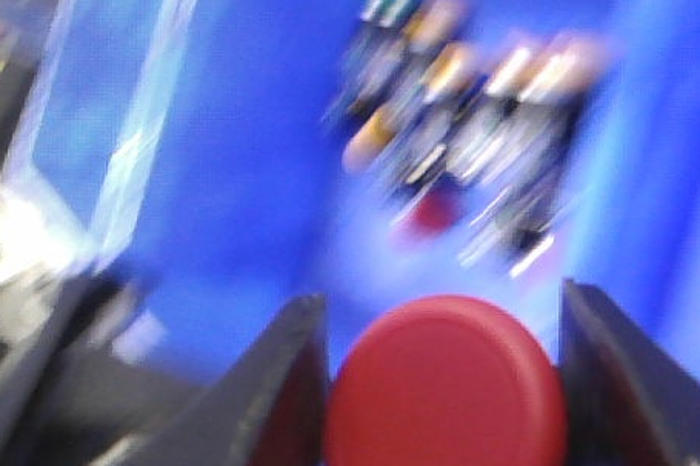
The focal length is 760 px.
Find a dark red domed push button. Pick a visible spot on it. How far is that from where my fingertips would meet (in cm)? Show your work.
Where the fingertips would meet: pixel (448, 348), depth ≈ 11.7 cm
Dark red domed push button: pixel (445, 431), depth ≈ 10.4 cm
Forward = object depth - fingertip depth = 10.4 - 11.7 = -1.3 cm
Right of the fingertips ≈ -0.1 cm
Down from the fingertips ≈ 0.8 cm
Straight-line distance = √(forward² + right² + down²) = √((-1.3)² + (-0.1)² + 0.8²) = 1.5 cm
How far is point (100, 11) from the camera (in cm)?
89.8
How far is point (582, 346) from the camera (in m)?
0.10
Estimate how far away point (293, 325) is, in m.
0.10
